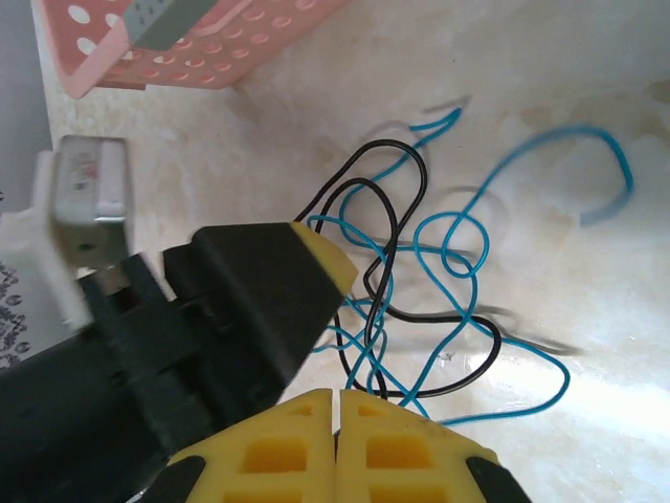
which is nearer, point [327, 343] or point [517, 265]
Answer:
Point [517, 265].
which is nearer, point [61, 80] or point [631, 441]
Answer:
Point [631, 441].
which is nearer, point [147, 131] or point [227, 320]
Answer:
Point [227, 320].
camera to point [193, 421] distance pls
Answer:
101 mm.
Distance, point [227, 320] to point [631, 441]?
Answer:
143 mm.
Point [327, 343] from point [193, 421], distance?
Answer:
125 mm.
